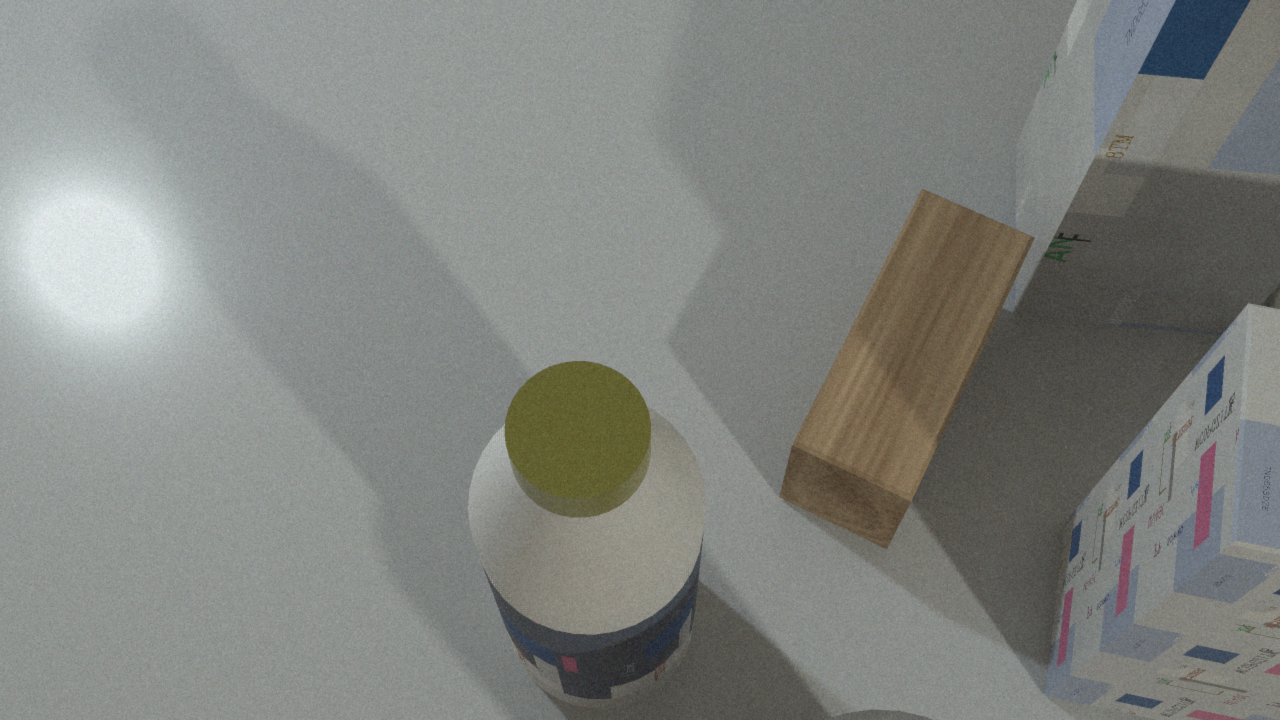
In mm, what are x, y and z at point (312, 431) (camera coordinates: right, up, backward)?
(-103, -22, -490)

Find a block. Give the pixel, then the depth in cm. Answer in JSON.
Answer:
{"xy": [903, 368], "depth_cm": 44.2}

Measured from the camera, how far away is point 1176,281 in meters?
0.47

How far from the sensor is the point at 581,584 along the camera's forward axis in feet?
1.13

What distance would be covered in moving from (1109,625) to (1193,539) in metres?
0.07

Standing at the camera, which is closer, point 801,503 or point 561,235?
point 801,503

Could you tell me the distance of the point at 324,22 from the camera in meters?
0.55

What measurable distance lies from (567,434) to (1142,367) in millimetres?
250

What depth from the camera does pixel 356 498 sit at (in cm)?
48.1

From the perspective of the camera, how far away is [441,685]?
0.46 metres

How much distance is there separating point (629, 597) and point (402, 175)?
224mm

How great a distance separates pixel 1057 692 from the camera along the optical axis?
44.8cm

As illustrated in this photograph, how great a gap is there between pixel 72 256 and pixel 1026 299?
0.31 m

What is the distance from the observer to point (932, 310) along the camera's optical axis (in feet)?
1.47

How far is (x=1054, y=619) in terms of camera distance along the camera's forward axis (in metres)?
0.46

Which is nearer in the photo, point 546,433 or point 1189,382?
point 546,433

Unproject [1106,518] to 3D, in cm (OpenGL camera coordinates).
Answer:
(12.6, -4.3, -42.2)

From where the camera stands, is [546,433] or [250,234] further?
[250,234]
